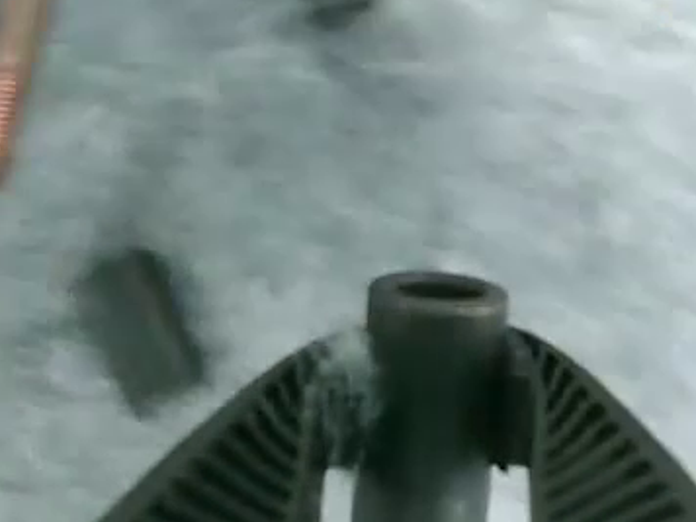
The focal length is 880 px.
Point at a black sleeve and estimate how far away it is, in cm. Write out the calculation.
Location: (431, 423)
Endpoints: (373, 416), (515, 426)
Size in the image = √((515 − 373)² + (426 − 416)²) = 142 px
Physical size ≈ 1.9 cm
Distance = focal length × physical size ÷ size in the image = 880 × 1.9 ÷ 142 = 11.8 cm
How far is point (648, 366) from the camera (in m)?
0.19
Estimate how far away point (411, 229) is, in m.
0.20
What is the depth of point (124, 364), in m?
0.19
